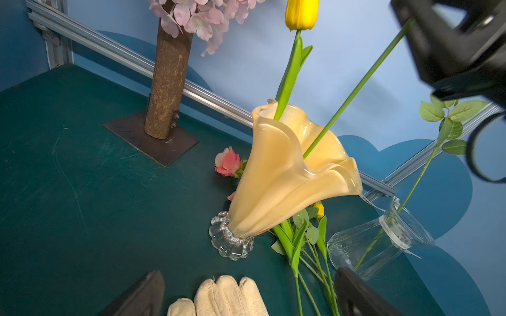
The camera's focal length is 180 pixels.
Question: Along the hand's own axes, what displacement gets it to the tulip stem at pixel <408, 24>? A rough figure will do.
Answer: right by 129 mm, up by 121 mm, forward by 115 mm

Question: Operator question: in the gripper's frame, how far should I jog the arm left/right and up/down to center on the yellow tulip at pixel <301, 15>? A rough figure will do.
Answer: right by 52 mm, up by 136 mm

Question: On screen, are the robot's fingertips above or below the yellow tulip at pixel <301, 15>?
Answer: below

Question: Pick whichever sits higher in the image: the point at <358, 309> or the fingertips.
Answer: the fingertips

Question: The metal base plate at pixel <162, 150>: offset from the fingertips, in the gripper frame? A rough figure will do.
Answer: left by 179 mm, down by 45 mm, forward by 276 mm

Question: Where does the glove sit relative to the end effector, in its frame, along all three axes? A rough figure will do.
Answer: left by 35 mm, down by 168 mm, forward by 77 mm

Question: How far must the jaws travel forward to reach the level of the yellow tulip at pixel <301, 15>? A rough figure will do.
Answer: 161 mm

